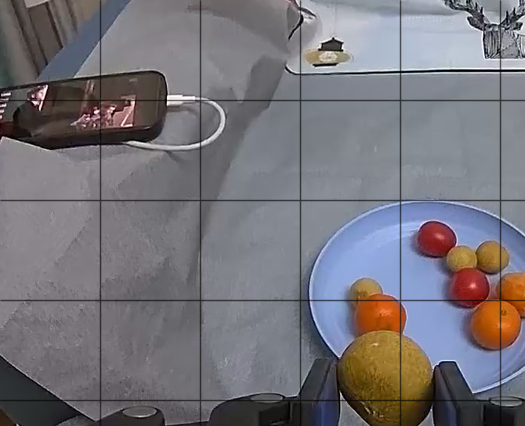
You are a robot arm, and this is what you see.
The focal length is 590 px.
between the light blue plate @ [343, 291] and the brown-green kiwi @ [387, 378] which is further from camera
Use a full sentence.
Comparing how far the light blue plate @ [343, 291] and the brown-green kiwi @ [387, 378] are from the camera, the farther is the light blue plate.

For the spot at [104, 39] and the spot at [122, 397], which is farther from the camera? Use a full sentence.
As for the spot at [104, 39] and the spot at [122, 397], the farther away is the spot at [104, 39].

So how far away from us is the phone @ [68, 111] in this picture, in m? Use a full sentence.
The distance from the camera to the phone @ [68, 111] is 0.432 metres.

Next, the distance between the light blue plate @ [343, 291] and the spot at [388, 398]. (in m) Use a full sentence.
The actual distance between the light blue plate @ [343, 291] and the spot at [388, 398] is close to 0.342 metres.

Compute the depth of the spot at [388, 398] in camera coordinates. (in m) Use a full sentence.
From the viewpoint of this photo, the spot at [388, 398] is 0.132 metres away.

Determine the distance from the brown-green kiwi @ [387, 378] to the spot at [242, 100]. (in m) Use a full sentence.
As the crow flies, the brown-green kiwi @ [387, 378] to the spot at [242, 100] is 0.456 metres.

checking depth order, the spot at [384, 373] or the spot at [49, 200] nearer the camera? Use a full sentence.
Between the spot at [384, 373] and the spot at [49, 200], the one more in the foreground is the spot at [384, 373].

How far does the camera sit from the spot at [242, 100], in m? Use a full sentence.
The depth of the spot at [242, 100] is 0.563 metres.

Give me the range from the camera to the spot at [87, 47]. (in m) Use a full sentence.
The estimated depth of the spot at [87, 47] from the camera is 0.531 metres.

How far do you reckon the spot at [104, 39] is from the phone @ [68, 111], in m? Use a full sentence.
The segment joining the spot at [104, 39] and the phone @ [68, 111] has a length of 0.113 metres.

